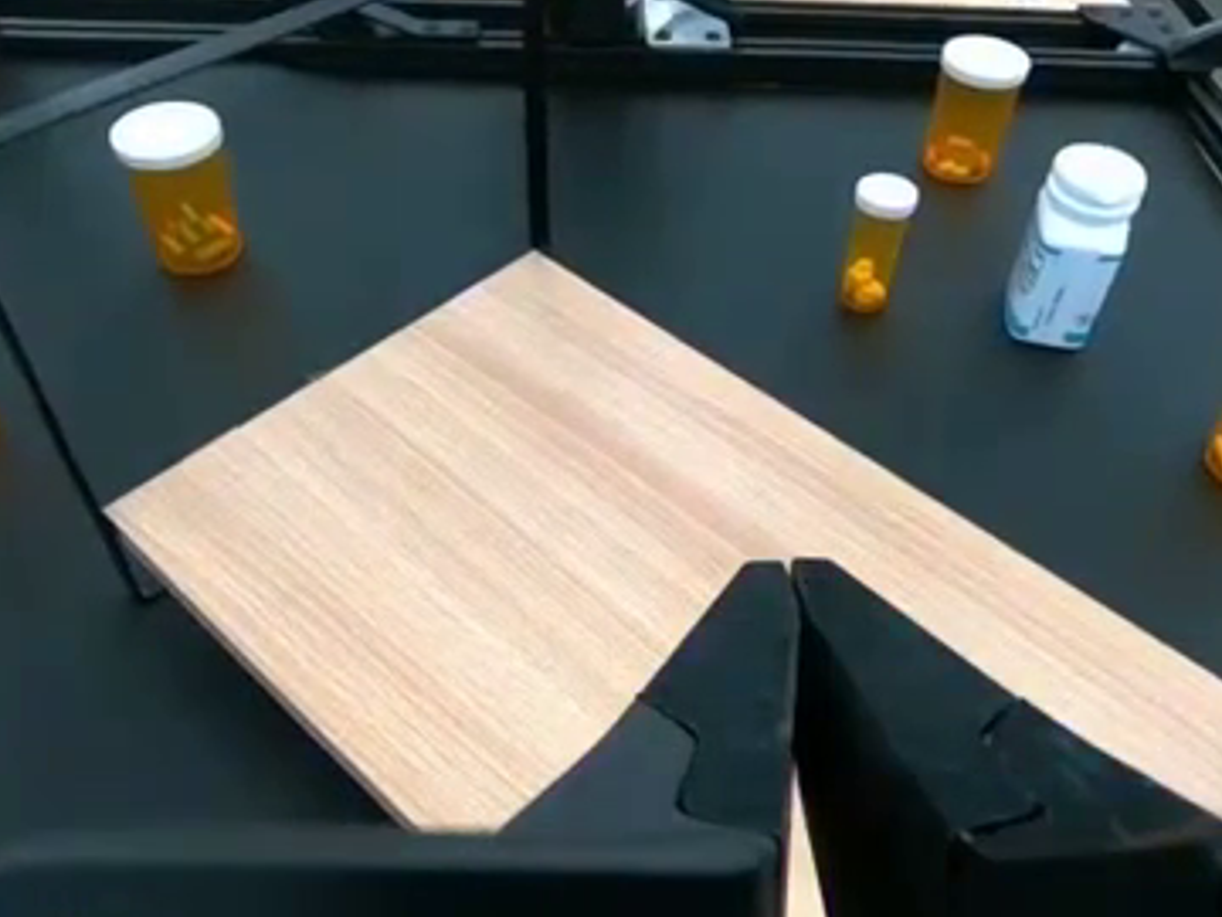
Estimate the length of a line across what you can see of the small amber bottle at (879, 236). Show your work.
Actual span ≈ 6.4 cm
Edge pixels: (867, 310), (890, 176)
Apparent span = √((890 − 867)² + (310 − 176)²) = 136 px
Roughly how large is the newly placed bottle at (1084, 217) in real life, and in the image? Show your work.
Actual span ≈ 9.1 cm
Edge pixels: (1039, 343), (1109, 148)
Apparent span = √((1109 − 1039)² + (343 − 148)²) = 207 px
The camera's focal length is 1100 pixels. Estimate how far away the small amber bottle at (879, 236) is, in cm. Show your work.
Depth = focal length × actual span / apparent span = 1100 × 6.4 / 136 = 51.8 cm
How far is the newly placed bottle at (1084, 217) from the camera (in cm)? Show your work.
Depth = focal length × actual span / apparent span = 1100 × 9.1 / 207 = 48.4 cm
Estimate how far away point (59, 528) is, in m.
0.408
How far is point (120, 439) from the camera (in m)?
0.440
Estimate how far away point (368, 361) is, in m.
0.413
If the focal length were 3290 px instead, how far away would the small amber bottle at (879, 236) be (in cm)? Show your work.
Depth = focal length × actual span / apparent span = 3290 × 6.4 / 136 = 154.8 cm
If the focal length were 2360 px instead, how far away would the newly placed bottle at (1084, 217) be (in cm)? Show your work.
Depth = focal length × actual span / apparent span = 2360 × 9.1 / 207 = 103.7 cm
